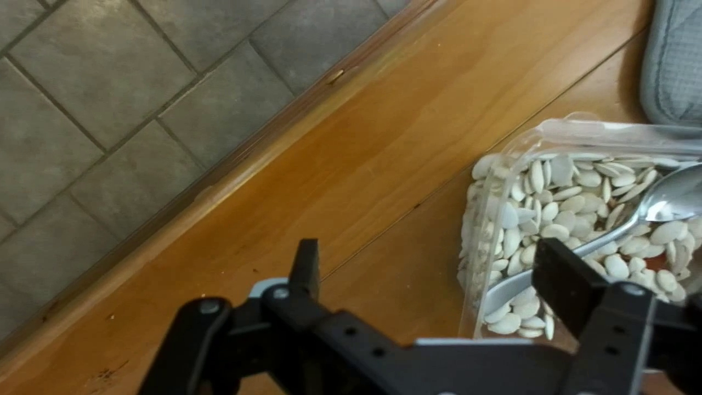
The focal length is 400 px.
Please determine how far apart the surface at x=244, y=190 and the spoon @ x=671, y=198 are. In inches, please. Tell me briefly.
The estimated distance from the spoon @ x=671, y=198 to the surface at x=244, y=190 is 10.2 in.
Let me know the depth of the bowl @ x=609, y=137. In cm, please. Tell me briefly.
The bowl @ x=609, y=137 has a depth from the camera of 25.3 cm.
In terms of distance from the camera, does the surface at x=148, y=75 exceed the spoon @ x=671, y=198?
Yes.
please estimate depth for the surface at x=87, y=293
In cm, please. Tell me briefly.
The surface at x=87, y=293 appears at a camera distance of 25.1 cm.
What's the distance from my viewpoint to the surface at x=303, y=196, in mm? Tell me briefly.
Along the camera's viewing axis, the surface at x=303, y=196 is 248 mm out.
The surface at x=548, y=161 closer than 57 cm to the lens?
Yes.
